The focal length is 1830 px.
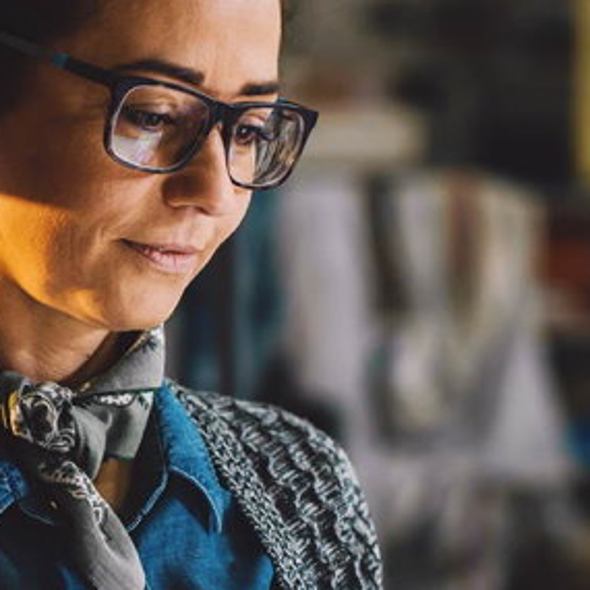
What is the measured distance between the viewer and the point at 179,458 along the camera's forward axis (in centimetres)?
100

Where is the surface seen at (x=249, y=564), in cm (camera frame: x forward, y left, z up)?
(101, 3, -15)

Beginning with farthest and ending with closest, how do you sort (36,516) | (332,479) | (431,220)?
1. (431,220)
2. (332,479)
3. (36,516)

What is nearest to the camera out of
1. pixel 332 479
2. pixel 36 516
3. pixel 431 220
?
pixel 36 516

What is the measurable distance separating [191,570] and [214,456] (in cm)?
8

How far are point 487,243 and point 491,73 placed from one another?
2.26m

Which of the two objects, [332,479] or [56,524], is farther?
[332,479]

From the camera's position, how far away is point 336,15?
7816 millimetres

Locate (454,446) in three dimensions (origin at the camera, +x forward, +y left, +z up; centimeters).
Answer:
(506, -44, -42)

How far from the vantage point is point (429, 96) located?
740 cm

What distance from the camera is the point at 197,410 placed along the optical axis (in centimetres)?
108

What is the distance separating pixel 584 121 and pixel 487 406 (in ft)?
6.70

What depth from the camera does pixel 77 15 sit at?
0.90m

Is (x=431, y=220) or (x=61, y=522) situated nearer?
(x=61, y=522)

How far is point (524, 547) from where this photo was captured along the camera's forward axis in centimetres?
604

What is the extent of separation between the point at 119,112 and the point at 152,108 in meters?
0.02

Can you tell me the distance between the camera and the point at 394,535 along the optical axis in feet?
15.0

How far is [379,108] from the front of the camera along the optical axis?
7.01 metres

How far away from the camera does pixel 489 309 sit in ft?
17.5

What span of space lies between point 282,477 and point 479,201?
4293 millimetres

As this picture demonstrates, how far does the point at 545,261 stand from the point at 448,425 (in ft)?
7.63

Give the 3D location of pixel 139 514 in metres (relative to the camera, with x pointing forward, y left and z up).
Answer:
(0.97, 0.08, -0.12)

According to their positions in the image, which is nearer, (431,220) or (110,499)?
(110,499)
